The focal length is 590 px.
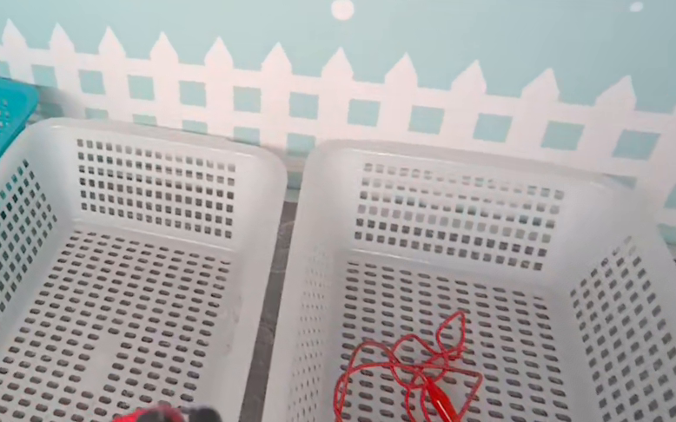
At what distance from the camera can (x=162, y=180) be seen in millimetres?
547

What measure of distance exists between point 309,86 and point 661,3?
0.289m

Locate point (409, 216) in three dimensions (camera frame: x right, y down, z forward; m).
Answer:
(0.058, 0.001, 0.582)

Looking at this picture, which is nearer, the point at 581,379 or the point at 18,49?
the point at 581,379

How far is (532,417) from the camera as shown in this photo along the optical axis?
0.518 metres

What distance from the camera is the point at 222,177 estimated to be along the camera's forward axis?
0.542 m

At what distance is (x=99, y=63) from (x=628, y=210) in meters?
0.499

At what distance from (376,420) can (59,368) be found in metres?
0.256

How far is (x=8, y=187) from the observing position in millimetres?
482

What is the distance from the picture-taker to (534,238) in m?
0.586

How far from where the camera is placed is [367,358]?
526 mm

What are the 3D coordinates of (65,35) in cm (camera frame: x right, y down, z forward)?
(-29.2, -17.6, 56.8)

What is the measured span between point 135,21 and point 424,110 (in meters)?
0.303

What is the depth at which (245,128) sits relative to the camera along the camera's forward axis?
0.637 meters

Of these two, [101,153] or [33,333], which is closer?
[33,333]

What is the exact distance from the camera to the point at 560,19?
1.782 ft

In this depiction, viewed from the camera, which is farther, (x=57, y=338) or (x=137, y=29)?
(x=137, y=29)

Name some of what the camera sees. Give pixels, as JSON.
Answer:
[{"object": "coiled red cable", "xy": [440, 403]}]
